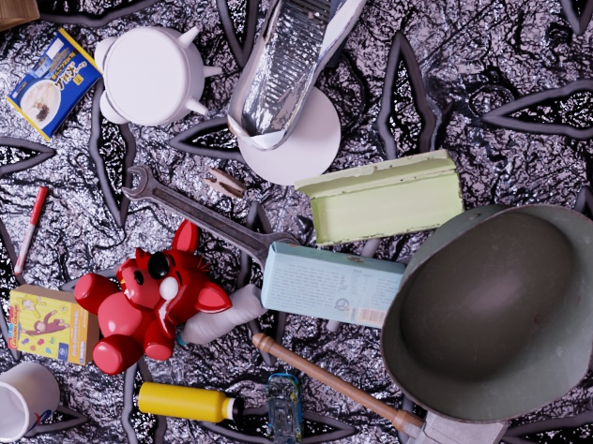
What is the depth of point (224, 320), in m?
1.135
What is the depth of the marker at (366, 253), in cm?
110.2
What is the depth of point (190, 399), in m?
1.172
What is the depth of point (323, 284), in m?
1.040
